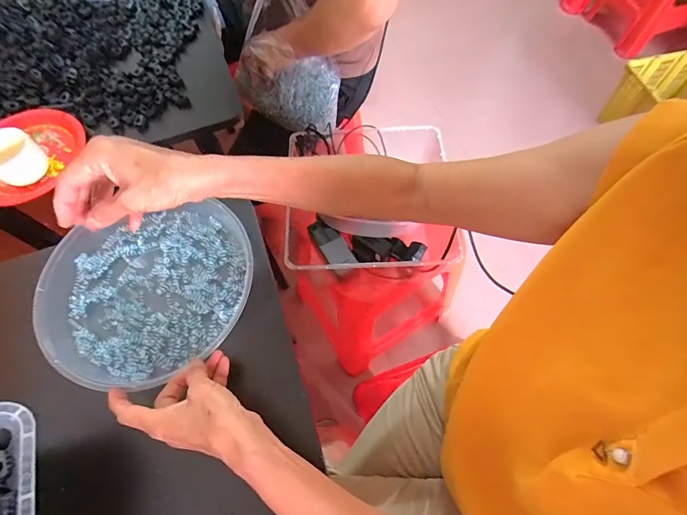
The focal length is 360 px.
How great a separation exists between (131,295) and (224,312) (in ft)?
0.382

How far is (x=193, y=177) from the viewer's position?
11.55 inches

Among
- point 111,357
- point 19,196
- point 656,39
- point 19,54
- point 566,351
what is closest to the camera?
point 566,351

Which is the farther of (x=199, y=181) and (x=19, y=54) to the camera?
(x=19, y=54)

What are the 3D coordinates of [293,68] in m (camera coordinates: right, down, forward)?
(-0.101, -0.383, 0.723)

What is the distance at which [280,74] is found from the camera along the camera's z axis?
28.64 inches

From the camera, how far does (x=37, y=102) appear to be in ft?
1.801

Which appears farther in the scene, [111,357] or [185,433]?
[111,357]

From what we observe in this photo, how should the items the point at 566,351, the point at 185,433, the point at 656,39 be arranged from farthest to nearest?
the point at 656,39
the point at 185,433
the point at 566,351

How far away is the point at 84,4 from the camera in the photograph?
0.651 metres

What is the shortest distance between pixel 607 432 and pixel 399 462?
1.141 ft

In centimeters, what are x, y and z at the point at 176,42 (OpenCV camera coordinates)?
(-28.9, -37.2, 61.7)

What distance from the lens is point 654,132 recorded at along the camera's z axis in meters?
0.202

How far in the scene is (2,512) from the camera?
26.2 centimetres

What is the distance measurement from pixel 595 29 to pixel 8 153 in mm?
2421

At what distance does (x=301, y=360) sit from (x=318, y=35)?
3.149 ft

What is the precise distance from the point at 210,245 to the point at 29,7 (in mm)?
566

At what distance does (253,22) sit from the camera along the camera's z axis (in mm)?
724

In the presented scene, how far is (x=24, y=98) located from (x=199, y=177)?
48.6 centimetres

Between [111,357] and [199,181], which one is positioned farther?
[111,357]

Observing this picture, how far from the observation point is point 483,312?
0.961 m

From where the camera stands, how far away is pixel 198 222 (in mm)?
459

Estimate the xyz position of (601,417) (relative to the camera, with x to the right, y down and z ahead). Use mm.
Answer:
(163, 101, 225)
